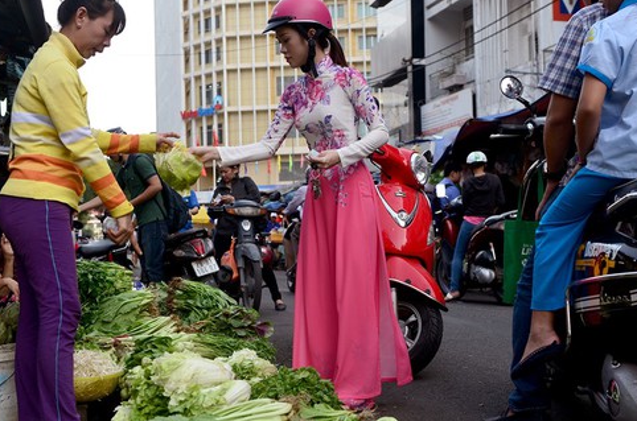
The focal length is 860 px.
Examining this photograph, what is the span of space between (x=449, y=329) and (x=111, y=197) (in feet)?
17.2

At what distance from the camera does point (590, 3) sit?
14.4 ft

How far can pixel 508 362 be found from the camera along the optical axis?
6526mm

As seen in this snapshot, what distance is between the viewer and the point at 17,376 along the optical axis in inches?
164

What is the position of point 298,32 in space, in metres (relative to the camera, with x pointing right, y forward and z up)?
(-0.12, 4.98, 1.03)

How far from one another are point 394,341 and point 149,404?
1.54 metres

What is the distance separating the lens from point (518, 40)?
2548cm

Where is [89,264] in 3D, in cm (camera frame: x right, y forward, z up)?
(-177, 670, -42)

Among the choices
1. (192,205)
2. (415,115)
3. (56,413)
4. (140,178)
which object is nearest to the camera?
(56,413)

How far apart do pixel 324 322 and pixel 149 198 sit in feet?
12.3

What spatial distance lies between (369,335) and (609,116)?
1870 mm

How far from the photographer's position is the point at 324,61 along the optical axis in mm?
5018

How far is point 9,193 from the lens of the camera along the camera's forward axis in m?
4.02

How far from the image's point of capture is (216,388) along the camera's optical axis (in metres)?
3.84

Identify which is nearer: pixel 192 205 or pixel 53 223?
pixel 53 223

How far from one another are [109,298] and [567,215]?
142 inches

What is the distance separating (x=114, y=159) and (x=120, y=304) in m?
3.50

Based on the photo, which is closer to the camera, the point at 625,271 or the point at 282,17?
the point at 625,271

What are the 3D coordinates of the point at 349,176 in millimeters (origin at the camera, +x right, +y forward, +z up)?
(180, 4946, 198)

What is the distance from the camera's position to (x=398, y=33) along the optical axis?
3531cm

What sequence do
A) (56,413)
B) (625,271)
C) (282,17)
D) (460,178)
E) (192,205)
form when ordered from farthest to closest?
(460,178) > (192,205) > (282,17) > (56,413) > (625,271)

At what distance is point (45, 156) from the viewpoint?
406cm

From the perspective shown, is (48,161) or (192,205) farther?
(192,205)
